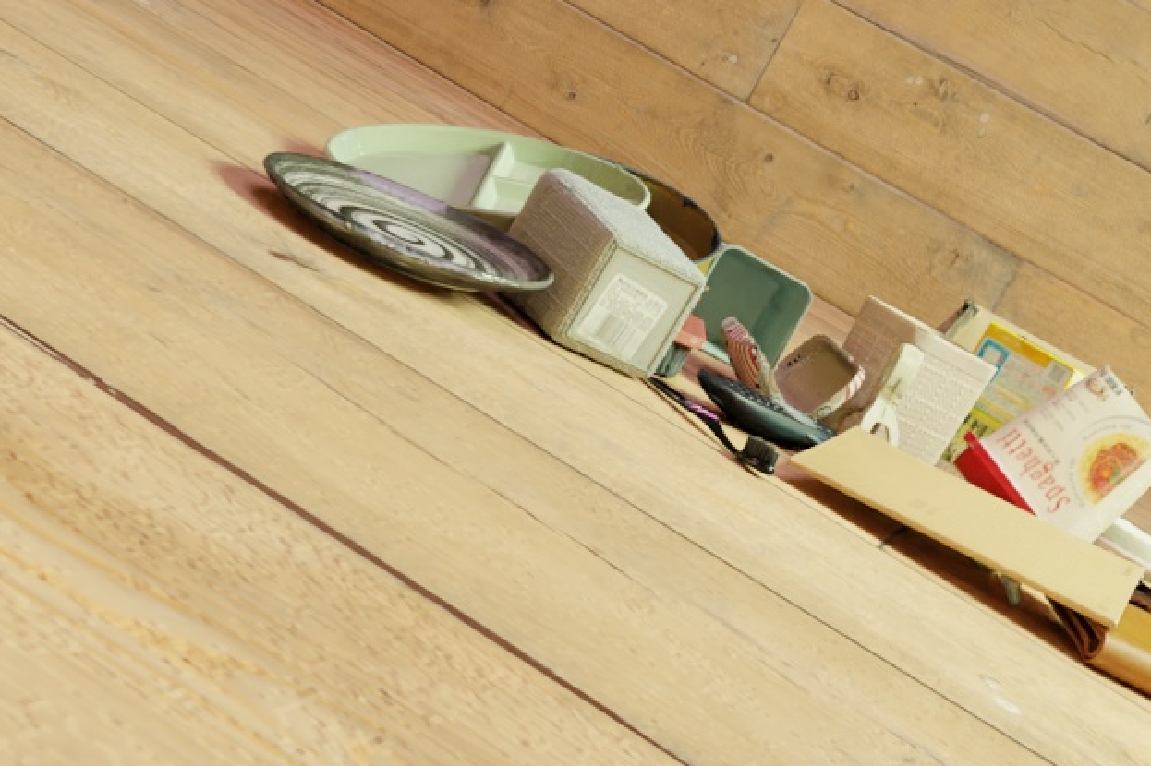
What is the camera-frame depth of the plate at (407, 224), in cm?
98.9
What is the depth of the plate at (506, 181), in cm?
120.4
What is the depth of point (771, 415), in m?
1.11
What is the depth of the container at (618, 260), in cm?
107.1
